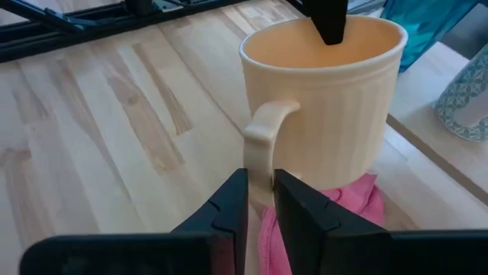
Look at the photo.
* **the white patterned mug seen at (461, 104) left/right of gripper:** Right.
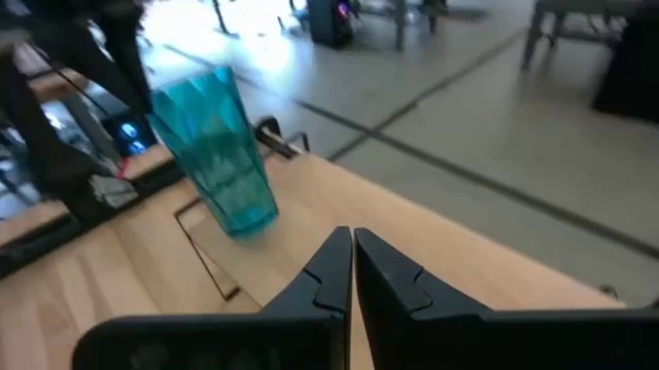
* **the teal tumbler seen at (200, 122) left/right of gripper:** Left.
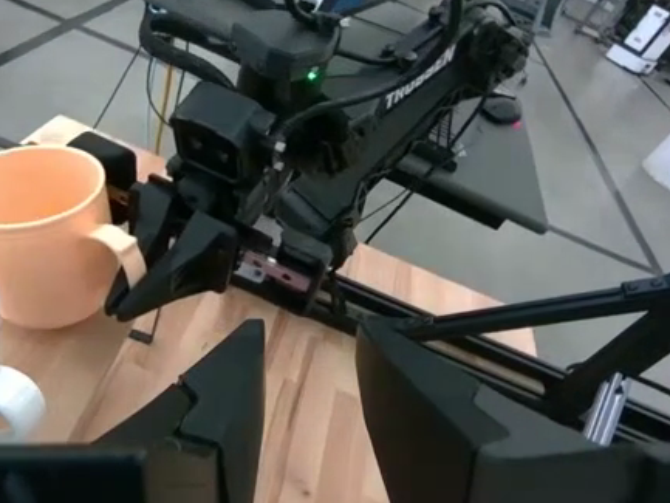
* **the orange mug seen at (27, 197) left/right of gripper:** Left.
